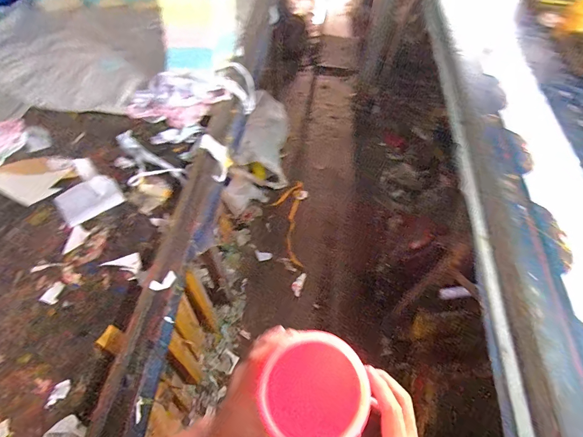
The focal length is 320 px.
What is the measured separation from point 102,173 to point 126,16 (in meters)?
0.758

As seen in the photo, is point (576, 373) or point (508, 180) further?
point (508, 180)

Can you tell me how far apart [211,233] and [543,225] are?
807mm

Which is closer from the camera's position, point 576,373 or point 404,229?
point 576,373

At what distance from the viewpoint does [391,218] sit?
1.870m

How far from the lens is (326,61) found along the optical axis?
2501 millimetres

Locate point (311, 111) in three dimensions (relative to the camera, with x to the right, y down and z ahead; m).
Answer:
(0.150, -0.796, 2.376)

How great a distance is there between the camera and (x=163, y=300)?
1.904ft

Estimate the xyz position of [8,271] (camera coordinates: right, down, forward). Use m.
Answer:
(-0.530, 0.099, 0.599)

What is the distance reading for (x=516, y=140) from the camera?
0.895 meters

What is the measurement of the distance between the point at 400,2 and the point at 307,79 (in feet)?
3.029

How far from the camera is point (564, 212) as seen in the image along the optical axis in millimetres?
752

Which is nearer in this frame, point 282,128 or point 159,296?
point 159,296

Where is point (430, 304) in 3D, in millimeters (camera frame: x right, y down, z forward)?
(482, 299, 1111)

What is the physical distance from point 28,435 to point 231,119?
2.456 ft

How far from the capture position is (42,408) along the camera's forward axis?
1.554 ft

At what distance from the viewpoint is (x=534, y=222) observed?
736 millimetres

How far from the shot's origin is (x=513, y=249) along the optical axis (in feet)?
2.313

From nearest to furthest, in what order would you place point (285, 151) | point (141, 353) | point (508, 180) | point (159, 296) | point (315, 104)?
point (141, 353), point (159, 296), point (508, 180), point (285, 151), point (315, 104)

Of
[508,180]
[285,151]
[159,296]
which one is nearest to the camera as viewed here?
[159,296]

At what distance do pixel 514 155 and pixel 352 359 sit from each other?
0.853 m

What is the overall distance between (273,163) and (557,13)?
1420mm

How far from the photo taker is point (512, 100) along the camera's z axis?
0.976 meters
